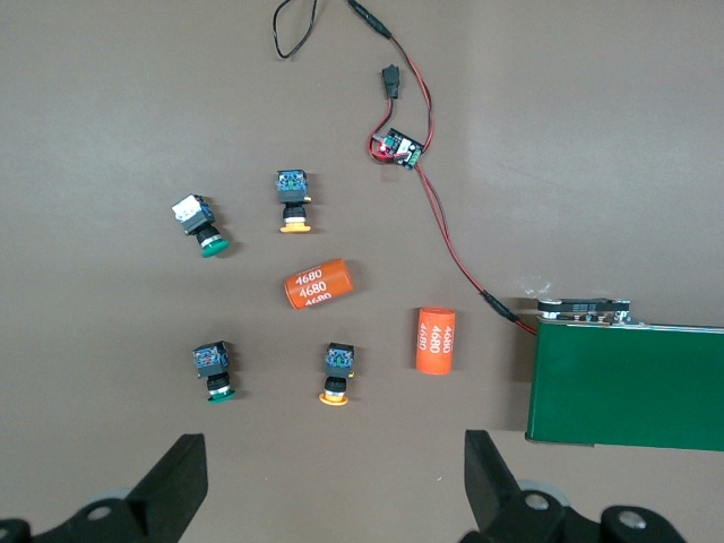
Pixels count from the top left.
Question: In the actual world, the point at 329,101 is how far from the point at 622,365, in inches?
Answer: Around 19.2 inches

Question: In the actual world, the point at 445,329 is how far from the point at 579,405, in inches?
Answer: Around 7.3 inches

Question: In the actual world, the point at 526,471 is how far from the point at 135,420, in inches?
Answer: Around 22.3 inches

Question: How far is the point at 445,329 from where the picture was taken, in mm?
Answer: Around 553 millimeters

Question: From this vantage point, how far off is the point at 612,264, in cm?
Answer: Around 57.5 centimeters

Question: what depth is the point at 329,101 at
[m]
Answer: Around 0.562 meters

